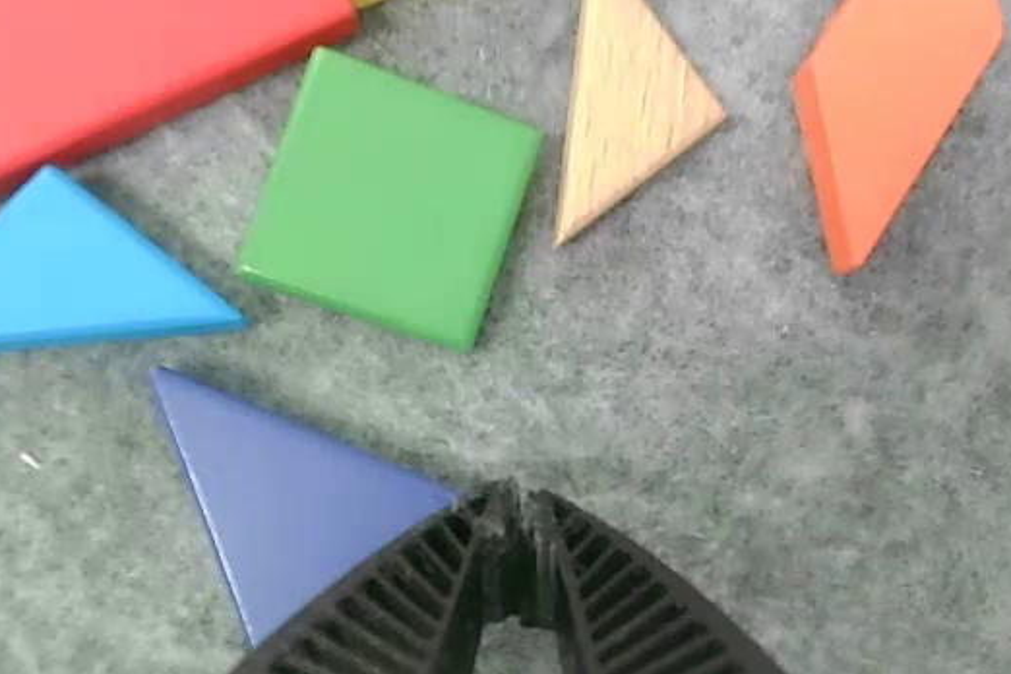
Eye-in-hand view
* **the green square est. width:** 35 mm
* **the indigo triangle range from camera:** 122 mm
